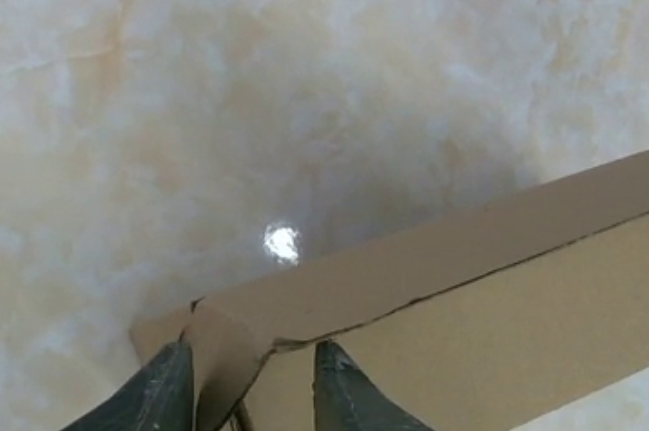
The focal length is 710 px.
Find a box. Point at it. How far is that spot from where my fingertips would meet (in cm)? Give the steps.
Where the fingertips would meet: at (251, 360), depth ~ 14.9 cm
Box: at (501, 312), depth ~ 19.2 cm
Forward = object depth - fingertip depth = 19.2 - 14.9 = 4.3 cm
Right of the fingertips ~ 6.8 cm
Down from the fingertips ~ -0.7 cm
Distance = sqrt(forward**2 + right**2 + down**2) = sqrt(4.3**2 + 6.8**2 + (-0.7)**2) = 8.1 cm
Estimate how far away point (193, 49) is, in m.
0.39
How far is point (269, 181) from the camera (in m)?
0.39
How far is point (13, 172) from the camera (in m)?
0.36
